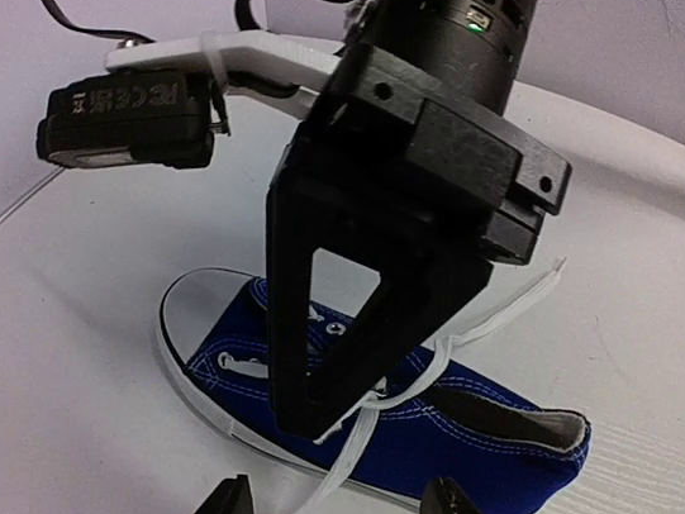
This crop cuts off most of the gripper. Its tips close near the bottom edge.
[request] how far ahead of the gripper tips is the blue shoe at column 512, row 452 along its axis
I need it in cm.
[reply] 5.9
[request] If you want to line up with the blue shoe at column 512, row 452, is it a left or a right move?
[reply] right
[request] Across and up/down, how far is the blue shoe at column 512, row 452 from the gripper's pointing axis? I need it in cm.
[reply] right 7.5, down 5.7
